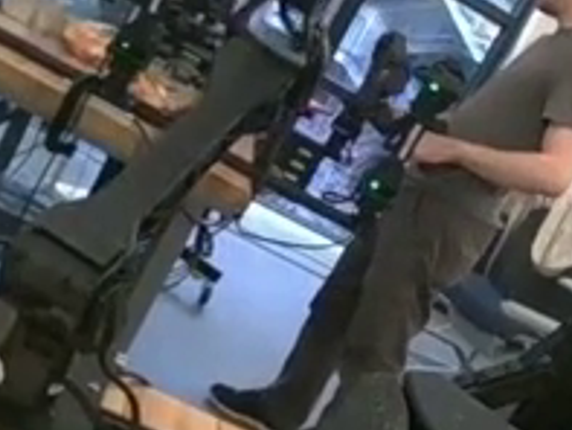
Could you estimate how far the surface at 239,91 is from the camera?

The camera is 79.2cm from the surface at 239,91.

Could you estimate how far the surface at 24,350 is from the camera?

The camera is 69.2cm from the surface at 24,350.

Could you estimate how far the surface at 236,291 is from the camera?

The camera is 391.1cm from the surface at 236,291.

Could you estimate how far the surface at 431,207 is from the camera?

The camera is 232.2cm from the surface at 431,207.

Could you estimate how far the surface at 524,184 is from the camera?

The camera is 227.6cm from the surface at 524,184.

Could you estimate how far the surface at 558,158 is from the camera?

The camera is 225.5cm from the surface at 558,158.

